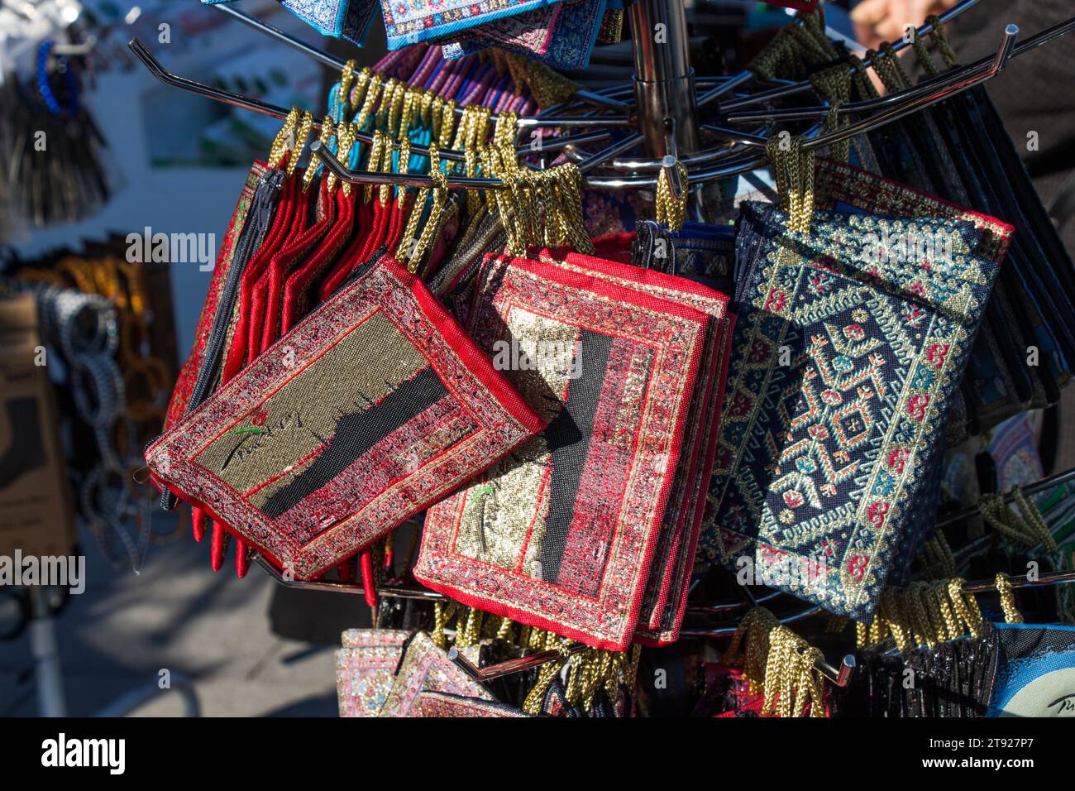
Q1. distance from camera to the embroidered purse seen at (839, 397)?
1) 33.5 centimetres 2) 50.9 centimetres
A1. 2) 50.9 centimetres

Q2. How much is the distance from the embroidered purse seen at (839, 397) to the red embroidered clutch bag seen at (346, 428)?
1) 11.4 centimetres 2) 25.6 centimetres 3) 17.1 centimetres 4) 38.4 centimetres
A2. 3) 17.1 centimetres

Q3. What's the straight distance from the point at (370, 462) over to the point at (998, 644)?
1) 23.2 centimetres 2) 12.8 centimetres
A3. 1) 23.2 centimetres

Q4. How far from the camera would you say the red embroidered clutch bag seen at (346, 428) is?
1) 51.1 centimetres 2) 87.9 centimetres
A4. 1) 51.1 centimetres

